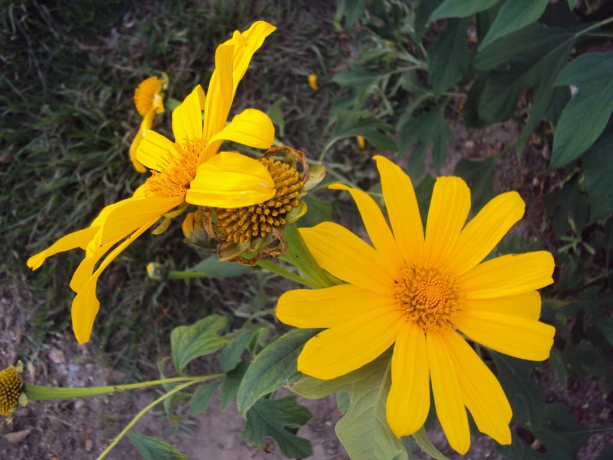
**Question:** Report the point-to-point distance between the green stem @ (104, 390) and the yellow petal with ridges @ (448, 392).
**Answer:** 5.9 in

**Question:** Which of the green stem @ (104, 390) and the yellow flower center florets @ (264, 210) is at the greater distance from the camera?
**Answer:** the green stem

**Question:** Let me know the depth of the drooping petal @ (88, 291).
**Answer:** 10.0 in

**Question:** What's the straight distance from the spot at (410, 221) over to the yellow flower center florets @ (264, 210)?
**Answer:** 2.7 in

**Question:** Tell me how far it is between the drooping petal @ (88, 291) and the spot at (456, 389).
**Answer:** 5.5 in

**Question:** What depth does the camera see the large yellow flower @ (179, 173) at?
**Answer:** 10.4 in

**Question:** What's the range from the camera to the yellow petal with ridges @ (448, 392)?
**Answer:** 10.7 in

